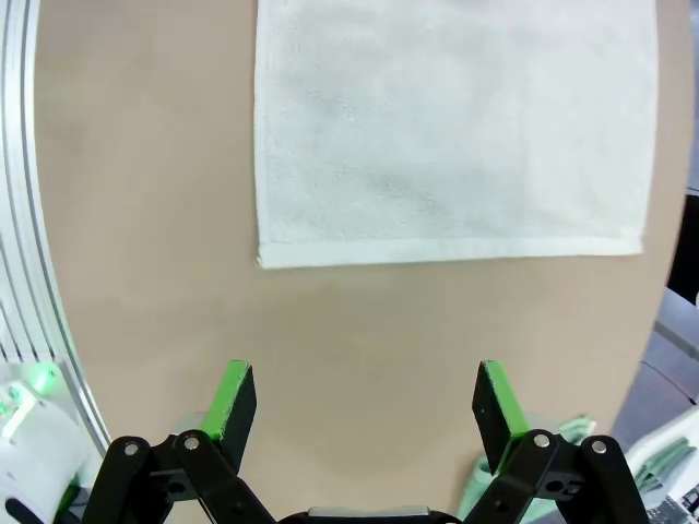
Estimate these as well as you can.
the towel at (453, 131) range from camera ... 25.0cm
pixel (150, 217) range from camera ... 23.1cm
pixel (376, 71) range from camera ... 22.6cm
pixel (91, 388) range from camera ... 26.5cm
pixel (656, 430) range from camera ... 54.8cm
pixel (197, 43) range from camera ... 19.8cm
